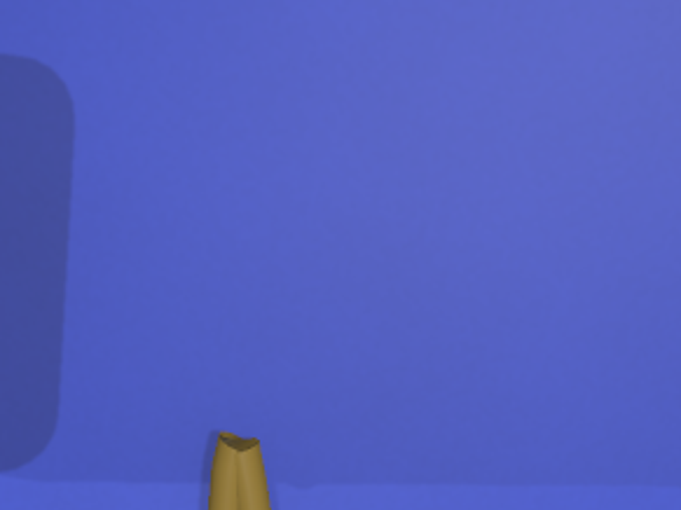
### Give me the depth of the spot at (508,274).
Maybe 8.8 cm.

### Need depth of the spot at (637,438) from the camera.
Roughly 9.1 cm from the viewpoint.

### How far does the spot at (384,164) lie from the point of view of this shot?
Looks like 8.6 cm.

### How far is the spot at (197,331) from me, looking through this camera?
The depth is 8.9 cm.

